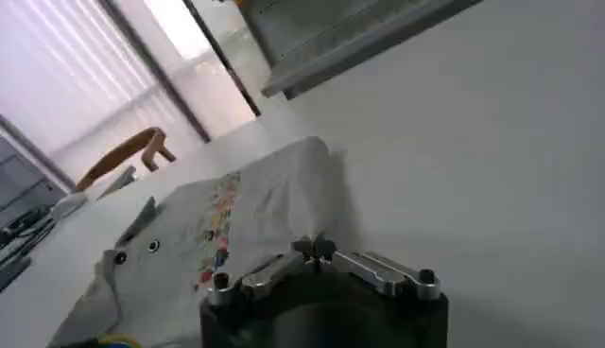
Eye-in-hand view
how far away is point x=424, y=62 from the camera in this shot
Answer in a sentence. I'd estimate 42 cm.
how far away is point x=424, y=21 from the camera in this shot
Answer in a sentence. I'd estimate 126 cm.
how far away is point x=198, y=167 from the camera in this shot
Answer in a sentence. I'd estimate 58 cm.
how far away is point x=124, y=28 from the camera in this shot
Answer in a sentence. I'd estimate 168 cm.
